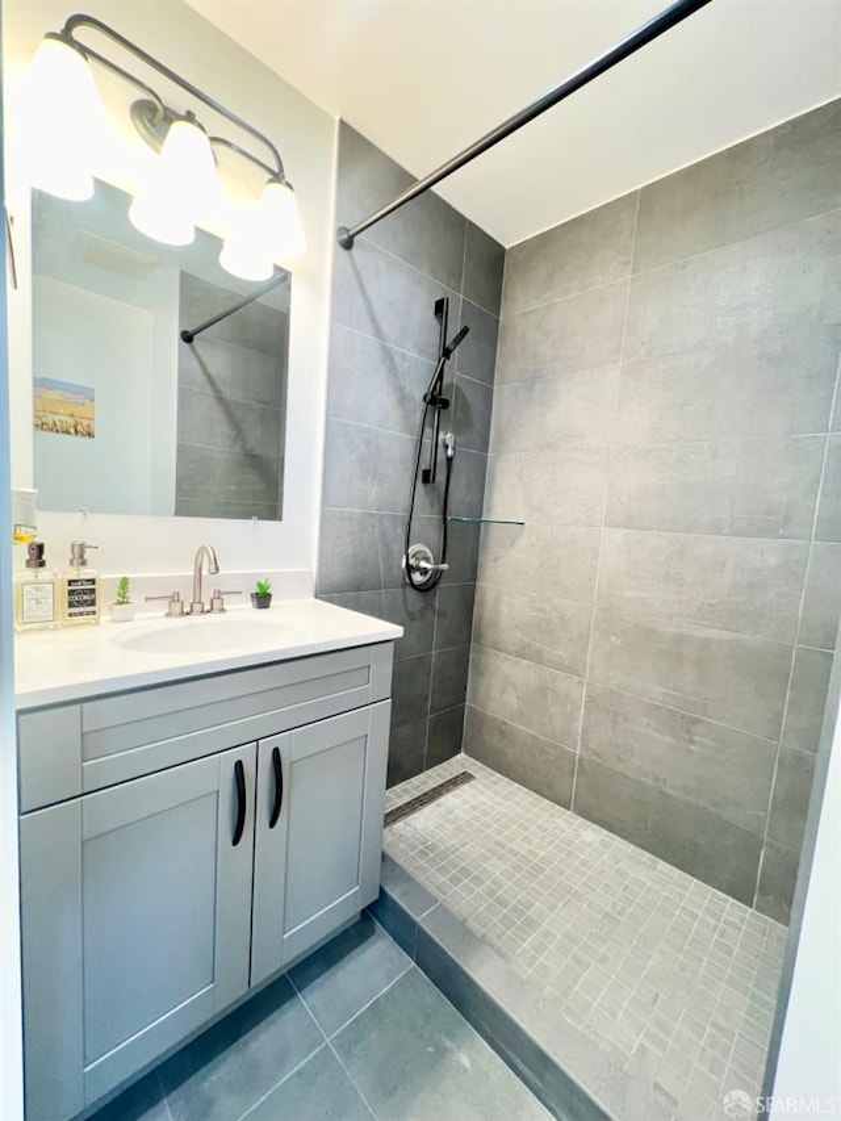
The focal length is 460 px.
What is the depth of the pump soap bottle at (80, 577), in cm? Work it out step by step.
Edge pixels: (80, 541), (80, 624)
True span ≈ 20.5 cm
Apparent span = 624 - 541 = 83 px
Depth = focal length × true span / apparent span = 460 × 20.5 / 83 = 113.6 cm
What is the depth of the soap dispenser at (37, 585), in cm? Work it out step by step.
Edge pixels: (34, 540), (36, 629)
True span ≈ 20.8 cm
Apparent span = √((36 - 34)² + (629 - 540)²) = 89 px
Depth = focal length × true span / apparent span = 460 × 20.8 / 89 = 107.5 cm
